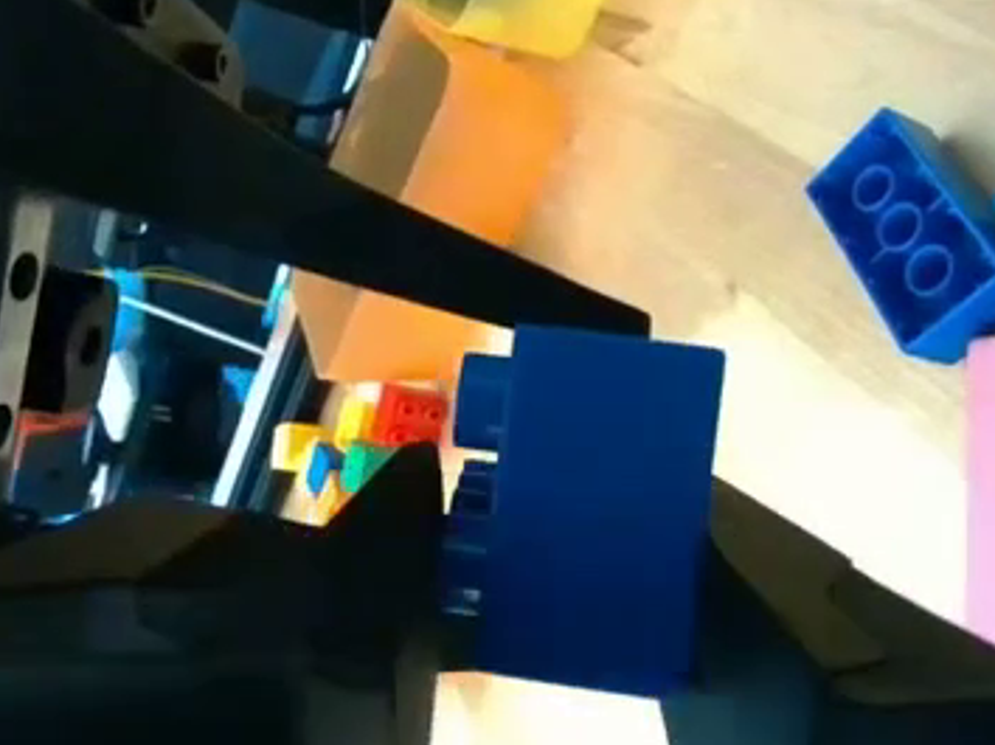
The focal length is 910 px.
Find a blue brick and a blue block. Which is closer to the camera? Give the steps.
Blue brick: pixel (583, 546), depth ~ 7.9 cm
Blue block: pixel (954, 285), depth ~ 22.2 cm
Depths: 7.9 < 22.2
Closer to the camera: blue brick
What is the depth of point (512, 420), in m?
0.081
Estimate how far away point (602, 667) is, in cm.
7.9
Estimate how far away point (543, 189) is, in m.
0.451
